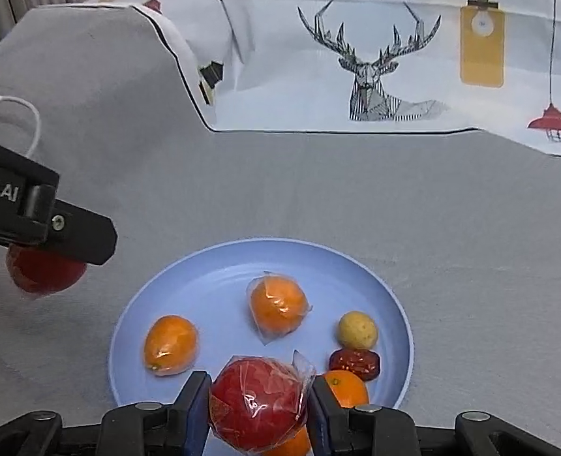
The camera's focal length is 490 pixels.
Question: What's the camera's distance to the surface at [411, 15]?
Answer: ~58.9 centimetres

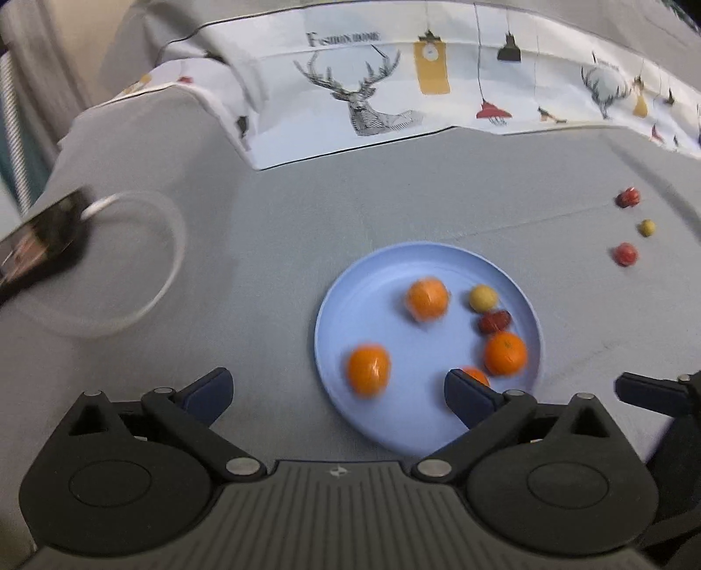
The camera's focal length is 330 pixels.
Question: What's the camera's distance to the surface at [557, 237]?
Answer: ~33.0 centimetres

